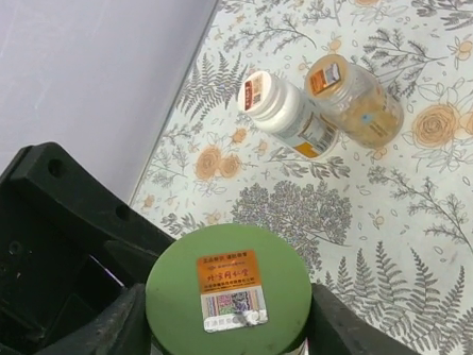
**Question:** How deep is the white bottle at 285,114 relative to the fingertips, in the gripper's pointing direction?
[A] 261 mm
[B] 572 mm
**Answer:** [A] 261 mm

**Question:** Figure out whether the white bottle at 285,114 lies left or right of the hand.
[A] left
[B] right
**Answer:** [B] right

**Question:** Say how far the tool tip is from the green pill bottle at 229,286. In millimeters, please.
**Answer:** 15 mm

